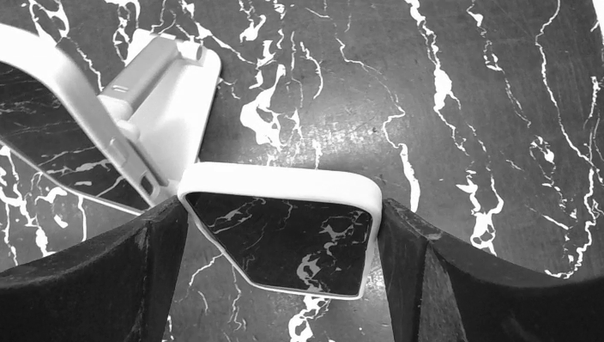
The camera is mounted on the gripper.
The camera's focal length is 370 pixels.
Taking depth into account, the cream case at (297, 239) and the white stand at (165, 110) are 15 centimetres apart.
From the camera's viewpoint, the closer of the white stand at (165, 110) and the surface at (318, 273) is the surface at (318, 273).
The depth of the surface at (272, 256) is 17 centimetres.
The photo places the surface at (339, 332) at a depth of 26 centimetres.
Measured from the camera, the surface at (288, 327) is 26 centimetres away.
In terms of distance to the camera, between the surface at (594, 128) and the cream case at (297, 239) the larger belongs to the surface at (594, 128).
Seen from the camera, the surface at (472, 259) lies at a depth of 8 centimetres.
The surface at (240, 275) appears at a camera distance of 26 centimetres.
